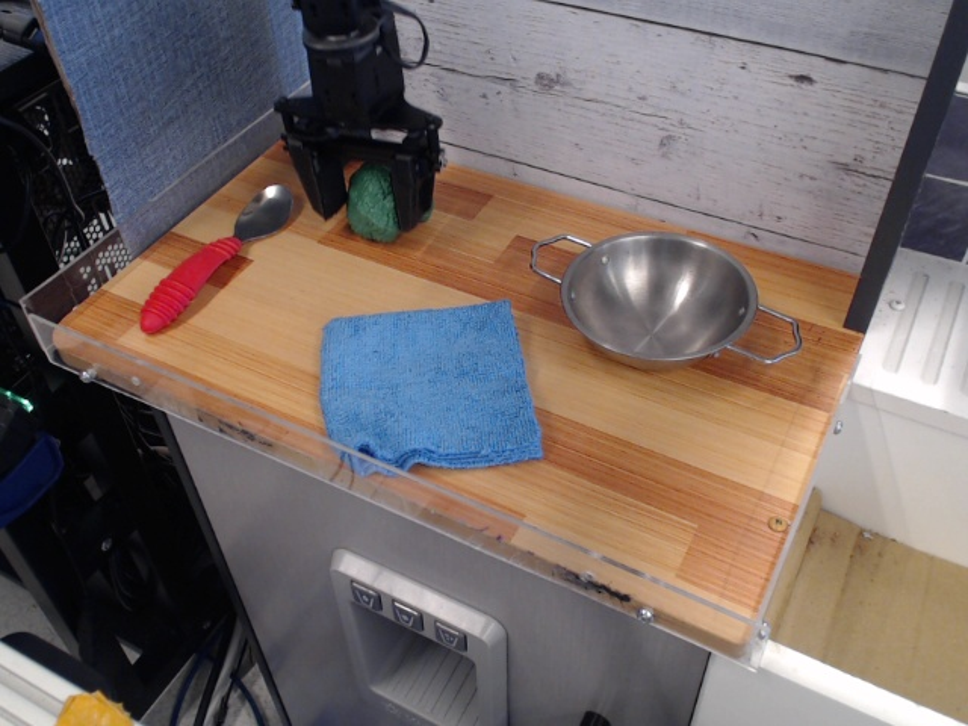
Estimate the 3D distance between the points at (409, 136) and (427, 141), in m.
0.014
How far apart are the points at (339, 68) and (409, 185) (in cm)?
7.0
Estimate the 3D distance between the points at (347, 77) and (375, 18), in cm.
3.9
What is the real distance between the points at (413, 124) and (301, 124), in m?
0.075
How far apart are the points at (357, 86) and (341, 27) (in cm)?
3.0
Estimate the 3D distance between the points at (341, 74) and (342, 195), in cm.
9.6
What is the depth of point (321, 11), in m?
0.454
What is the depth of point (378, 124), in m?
0.488
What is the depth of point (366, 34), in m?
0.465
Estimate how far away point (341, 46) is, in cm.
45.7
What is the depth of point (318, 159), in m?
0.525
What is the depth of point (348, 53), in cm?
46.0
